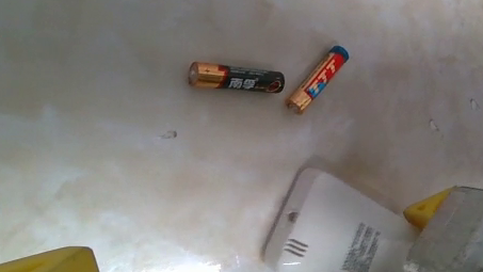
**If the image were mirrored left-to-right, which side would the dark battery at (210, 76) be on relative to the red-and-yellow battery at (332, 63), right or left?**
right

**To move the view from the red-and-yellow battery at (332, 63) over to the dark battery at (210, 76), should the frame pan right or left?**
left

